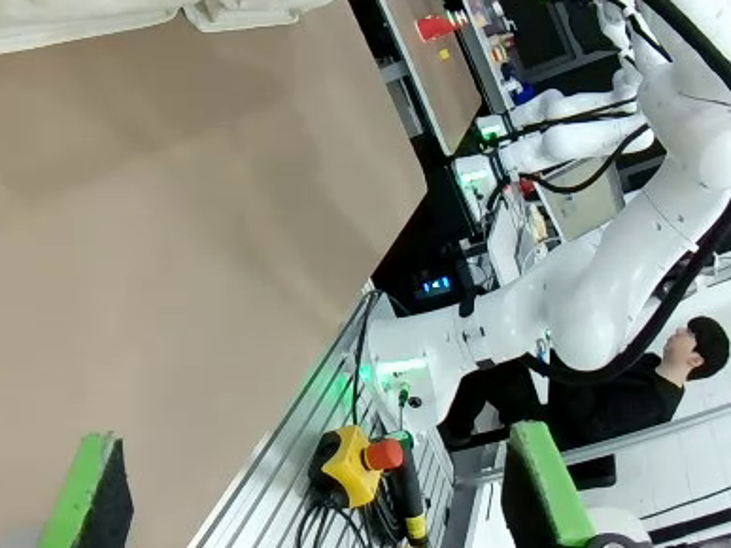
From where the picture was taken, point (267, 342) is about 549mm away.
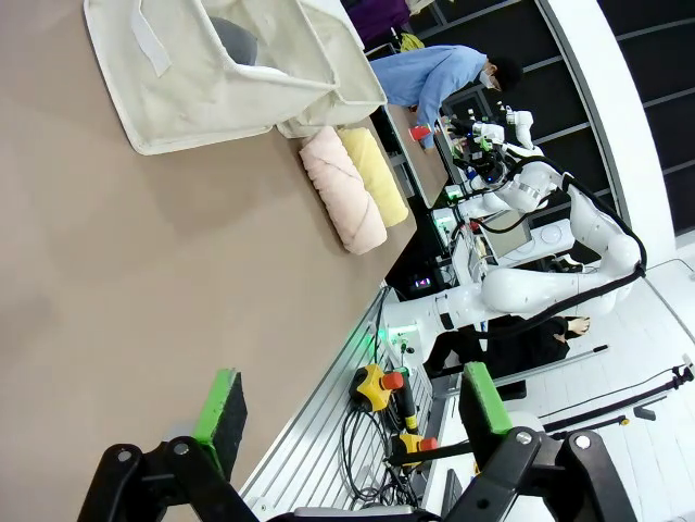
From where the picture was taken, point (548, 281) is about 863mm away.
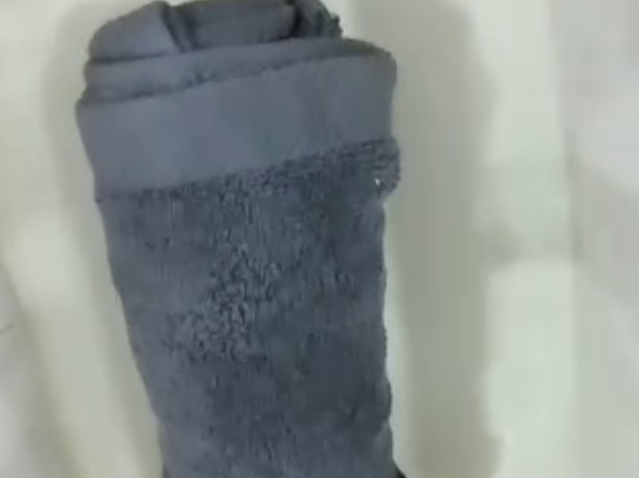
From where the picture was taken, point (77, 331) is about 251mm away.
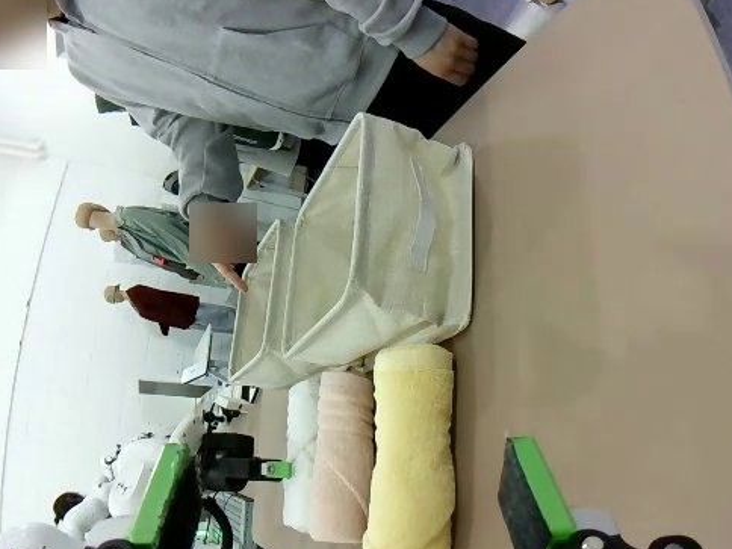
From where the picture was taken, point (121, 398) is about 4444mm away.
